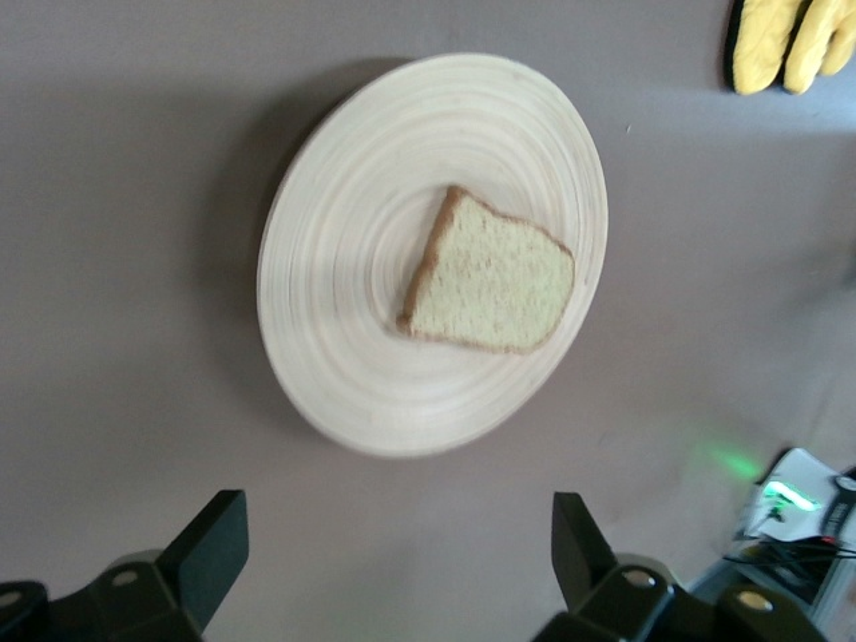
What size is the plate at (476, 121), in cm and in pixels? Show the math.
Physical size ≈ 30.3 cm
Opposite edges: (337, 441), (525, 65)
Apparent size = √((525 - 337)² + (441 - 65)²) = 420 px
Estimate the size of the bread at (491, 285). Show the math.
Physical size ≈ 10.7 cm
Opposite edges: (468, 344), (518, 220)
Apparent size = √((518 - 468)² + (344 - 220)²) = 134 px
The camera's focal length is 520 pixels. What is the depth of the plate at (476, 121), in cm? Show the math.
Distance from the camera = focal length × physical size / apparent size = 520 × 30.3 / 420 = 37.5 cm
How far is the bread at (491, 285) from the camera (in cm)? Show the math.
Distance from the camera = focal length × physical size / apparent size = 520 × 10.7 / 134 = 41.5 cm
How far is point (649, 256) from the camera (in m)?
0.585
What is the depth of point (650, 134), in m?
0.513
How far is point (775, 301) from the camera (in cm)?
80.8
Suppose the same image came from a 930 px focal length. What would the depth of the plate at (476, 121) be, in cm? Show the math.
Distance from the camera = focal length × physical size / apparent size = 930 × 30.3 / 420 = 67.1 cm
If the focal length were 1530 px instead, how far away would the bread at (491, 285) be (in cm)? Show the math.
Distance from the camera = focal length × physical size / apparent size = 1530 × 10.7 / 134 = 122.2 cm
